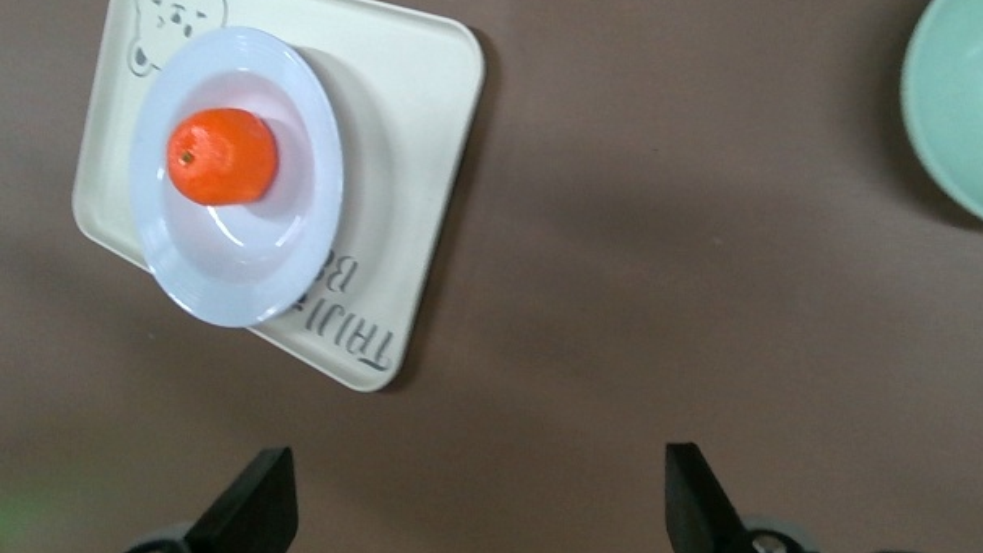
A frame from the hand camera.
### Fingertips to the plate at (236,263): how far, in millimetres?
395 millimetres.

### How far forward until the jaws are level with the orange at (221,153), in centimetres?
29.7 centimetres.

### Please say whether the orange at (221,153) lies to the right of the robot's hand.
No.

